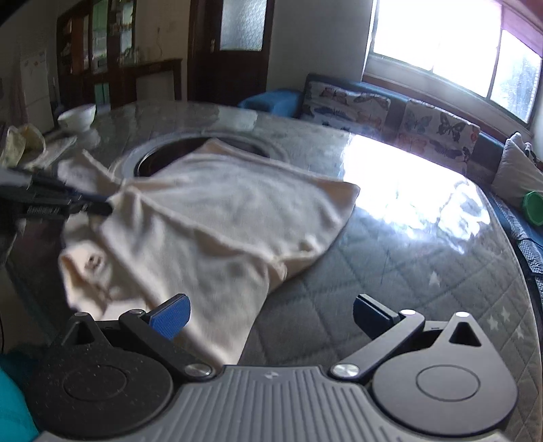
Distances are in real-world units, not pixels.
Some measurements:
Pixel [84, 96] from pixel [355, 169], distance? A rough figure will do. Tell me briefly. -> 421 cm or so.
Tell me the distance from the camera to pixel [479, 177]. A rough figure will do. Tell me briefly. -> Looks like 140 cm.
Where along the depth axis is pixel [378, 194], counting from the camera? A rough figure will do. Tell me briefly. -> It's roughly 37 cm from the lens.
